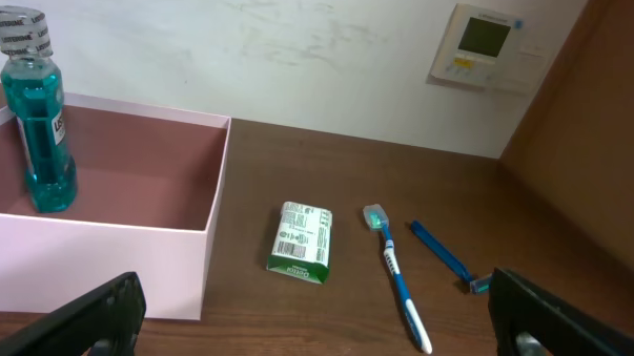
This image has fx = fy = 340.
Q1. If the left half of the photo were blacked out, could you still see the part of the box near <166, 212>?
A1. no

Q2. Which half of the picture would contain the teal bottle near <31, 76>, right or left, after a flip that keeps the top and bottom edges where they are?
A2. right

